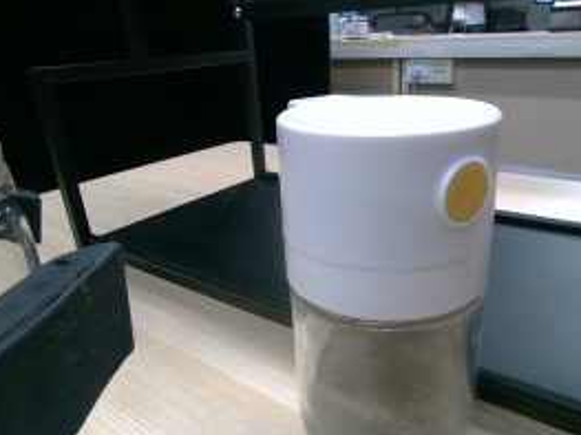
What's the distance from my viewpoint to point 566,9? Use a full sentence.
Point 566,9 appears at a camera distance of 168.4cm.
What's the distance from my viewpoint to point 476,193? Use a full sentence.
Point 476,193 appears at a camera distance of 11.9cm.
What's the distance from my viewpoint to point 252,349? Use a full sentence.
Point 252,349 appears at a camera distance of 25.7cm.
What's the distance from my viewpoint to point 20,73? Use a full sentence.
Point 20,73 appears at a camera distance of 122.5cm.
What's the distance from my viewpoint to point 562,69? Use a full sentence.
Point 562,69 appears at a camera distance of 141.6cm.
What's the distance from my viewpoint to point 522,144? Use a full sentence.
Point 522,144 appears at a camera distance of 156.7cm.
